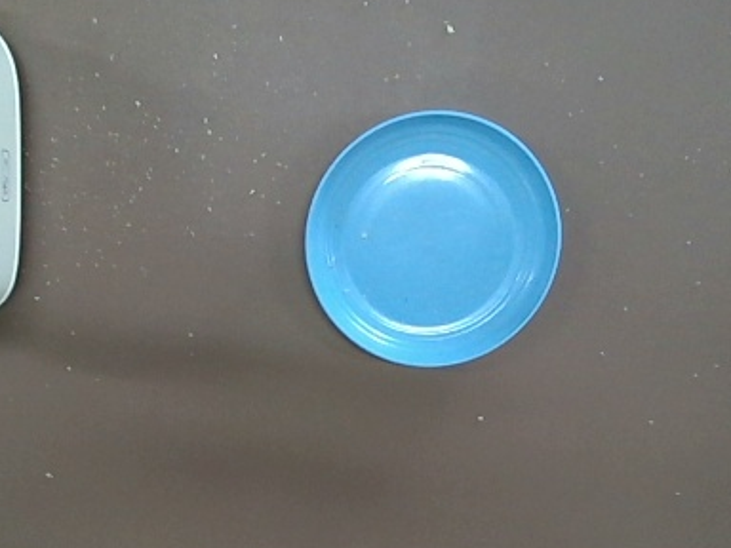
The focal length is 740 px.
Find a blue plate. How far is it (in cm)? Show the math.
Pixel: (434, 214)
Edges: (434, 111), (434, 366)
Apparent size = 366 - 111 = 255 px
Physical size: about 19.7 cm
Depth = focal length * physical size / apparent size = 740 * 19.7 / 255 = 57.2 cm
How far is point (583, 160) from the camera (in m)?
0.578
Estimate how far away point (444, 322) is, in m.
0.602
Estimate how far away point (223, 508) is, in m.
0.657
